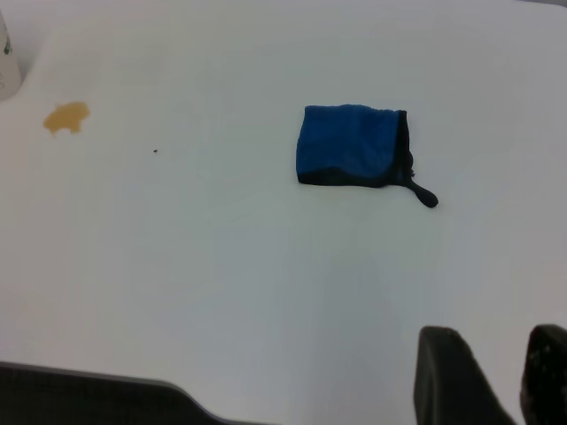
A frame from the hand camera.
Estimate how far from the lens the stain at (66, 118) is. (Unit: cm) That's 62.0 cm.
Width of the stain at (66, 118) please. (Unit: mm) Maybe 48 mm.
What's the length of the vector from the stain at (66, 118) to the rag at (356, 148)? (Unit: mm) About 330 mm, straight-line.
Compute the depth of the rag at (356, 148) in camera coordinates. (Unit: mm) It's about 586 mm away.
